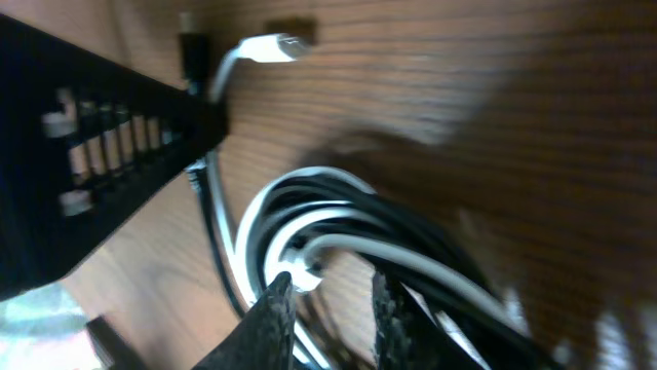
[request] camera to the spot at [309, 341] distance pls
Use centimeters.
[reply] 14.4 cm.
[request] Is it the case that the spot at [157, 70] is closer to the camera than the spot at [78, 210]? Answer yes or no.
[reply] No.
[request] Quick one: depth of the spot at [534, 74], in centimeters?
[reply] 6.9 cm.
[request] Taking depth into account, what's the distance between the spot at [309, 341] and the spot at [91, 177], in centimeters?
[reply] 10.5 cm.
